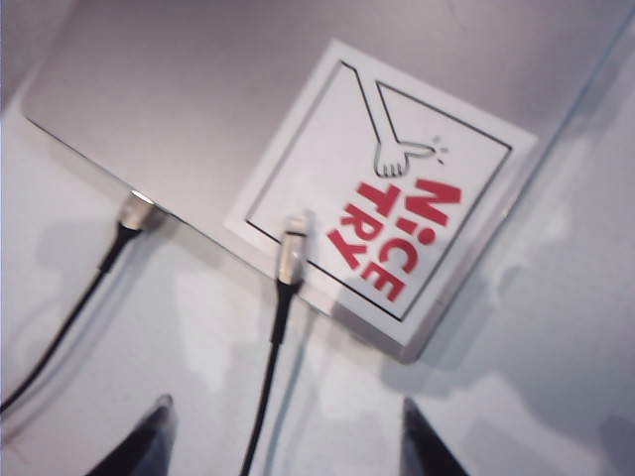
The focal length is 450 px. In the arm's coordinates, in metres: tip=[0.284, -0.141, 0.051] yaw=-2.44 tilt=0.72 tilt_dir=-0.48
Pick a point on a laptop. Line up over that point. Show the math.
Laptop: pixel (199, 89)
Going straight down, the gripper lands at: (376, 366)
Offset right in the picture ≈ -0.075 m
Offset up in the picture ≈ 0.119 m
Picture right, in the arm's axes = (cos(yaw), sin(yaw)) = (cos(-2.44), sin(-2.44)) = (-0.764, -0.645)
Picture up, in the arm's axes = (-sin(yaw), cos(yaw)) = (0.645, -0.764)
Move = offset right * picture right + offset up * picture up = -0.075 * (-0.764, -0.645) + 0.119 * (0.645, -0.764) = (0.134, -0.043) m
Goal = tip + move = (0.284, -0.141) + (0.134, -0.043) = (0.418, -0.184) m
Length of the move = sqrt(0.134^2 + (-0.043)^2) = 0.141 m
Lined up to begin with (within 0.02 m)? 0.141 >= 0.02, so no
